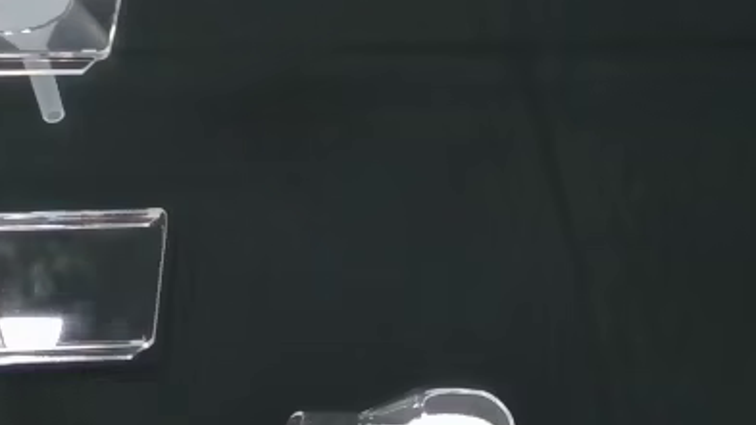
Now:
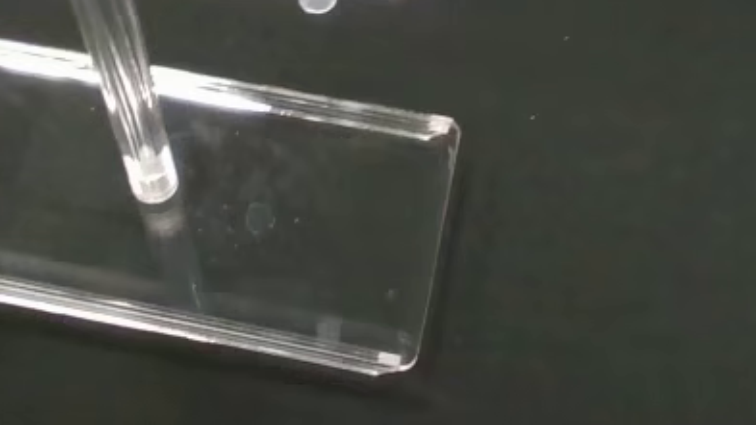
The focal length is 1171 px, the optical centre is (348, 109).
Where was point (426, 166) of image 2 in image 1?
[148, 240]
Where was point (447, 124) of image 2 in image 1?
[159, 211]
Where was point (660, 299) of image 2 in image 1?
[300, 285]
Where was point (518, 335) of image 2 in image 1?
[216, 320]
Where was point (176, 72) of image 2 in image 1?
out of view
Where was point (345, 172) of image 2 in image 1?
[97, 253]
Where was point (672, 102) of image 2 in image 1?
[299, 181]
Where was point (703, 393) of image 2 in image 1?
[329, 328]
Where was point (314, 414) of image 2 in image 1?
[91, 387]
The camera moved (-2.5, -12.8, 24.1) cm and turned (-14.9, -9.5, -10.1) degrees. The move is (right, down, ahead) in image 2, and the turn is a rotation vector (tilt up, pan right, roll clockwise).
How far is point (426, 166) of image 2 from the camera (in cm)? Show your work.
Match in image 1: (148, 240)
Lens distortion: small
Without the rotation = (148, 240) rotated by (14.9, 9.5, 10.1) degrees = (351, -85)
Disparity in y = -85 - 166 = -251 px
Pixels from centre = -85 - 109 = -194 px
Depth = (focal length * move down - pixels from centre * move ahead) / disparity = (1171 * (-12.8) - (-194) * 24.1) / (-251) = (-14988.8 - (-4675.4)) / (-251) = -10313.4 / (-251) = 41.1 cm
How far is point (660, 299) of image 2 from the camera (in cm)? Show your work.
Match in image 1: (300, 285)
Lens distortion: small
Without the rotation = (300, 285) rotated by (14.9, 9.5, 10.1) degrees = (492, -14)
Disparity in y = -14 - 299 = -313 px
Pixels from centre = -14 - 109 = -123 px
Depth = (focal length * move down - pixels from centre * move ahead) / disparity = (1171 * (-12.8) - (-123) * 24.1) / (-313) = (-14988.8 - (-2964.3)) / (-313) = -12024.5 / (-313) = 38.4 cm
